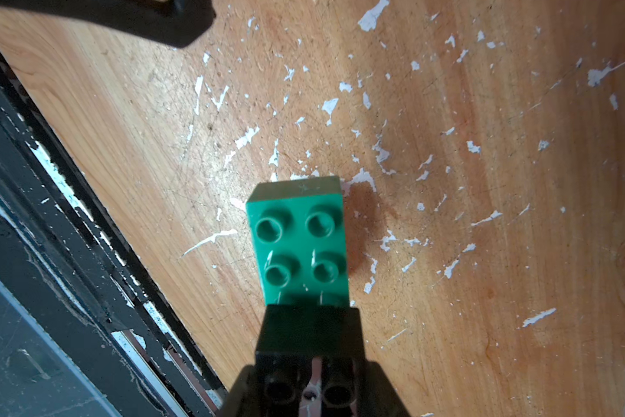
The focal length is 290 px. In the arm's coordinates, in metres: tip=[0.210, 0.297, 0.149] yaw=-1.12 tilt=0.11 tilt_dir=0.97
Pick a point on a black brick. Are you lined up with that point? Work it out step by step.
Black brick: at (309, 333)
Where the gripper would land: (313, 379)
Gap right in the image ≈ -0.002 m
Gap up in the image ≈ 0.017 m
Image right, in the arm's axes = (cos(yaw), sin(yaw)) = (cos(-1.12), sin(-1.12)) = (0.436, -0.900)
Image up, in the arm's axes = (-sin(yaw), cos(yaw)) = (0.900, 0.436)
Move = gap right * image right + gap up * image up = -0.002 * (0.436, -0.900) + 0.017 * (0.900, 0.436) = (0.014, 0.009) m
New position = tip + move = (0.210, 0.297) + (0.014, 0.009) = (0.224, 0.306) m
Distance to move = sqrt(0.014^2 + 0.009^2) = 0.017 m
Lined up (within 0.02 m)? 0.017 < 0.02, so yes
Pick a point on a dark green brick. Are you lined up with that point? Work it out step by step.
Dark green brick: at (299, 239)
Where the gripper would land: (313, 379)
Gap right in the image ≈ -0.005 m
Gap up in the image ≈ 0.040 m
Image right, in the arm's axes = (cos(yaw), sin(yaw)) = (cos(-1.12), sin(-1.12)) = (0.436, -0.900)
Image up, in the arm's axes = (-sin(yaw), cos(yaw)) = (0.900, 0.436)
Move = gap right * image right + gap up * image up = -0.005 * (0.436, -0.900) + 0.040 * (0.900, 0.436) = (0.034, 0.022) m
New position = tip + move = (0.210, 0.297) + (0.034, 0.022) = (0.244, 0.319) m
Distance to move = sqrt(0.034^2 + 0.022^2) = 0.040 m
Lined up (within 0.02 m)? 0.040 >= 0.02, so no
